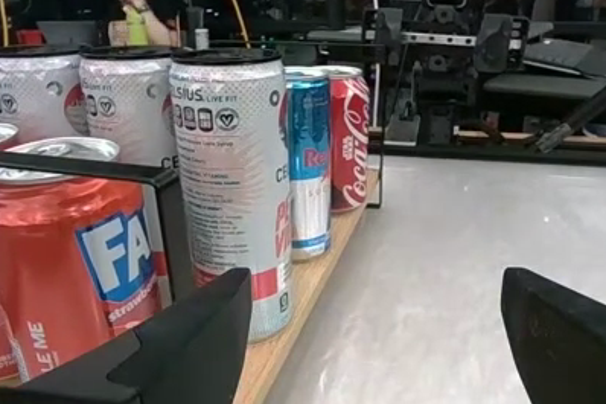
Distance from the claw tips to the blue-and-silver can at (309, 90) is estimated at 0.232 meters.
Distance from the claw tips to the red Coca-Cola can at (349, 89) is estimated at 0.317 meters.
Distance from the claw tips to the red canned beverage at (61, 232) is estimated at 0.133 meters.
